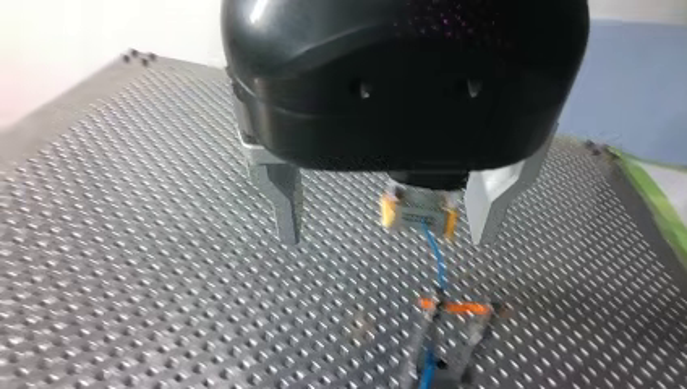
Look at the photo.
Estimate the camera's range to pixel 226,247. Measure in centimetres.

47 cm

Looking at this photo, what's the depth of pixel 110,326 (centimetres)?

37 cm

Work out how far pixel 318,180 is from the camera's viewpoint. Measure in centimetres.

59 cm

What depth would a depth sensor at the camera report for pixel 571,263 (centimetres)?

54 cm

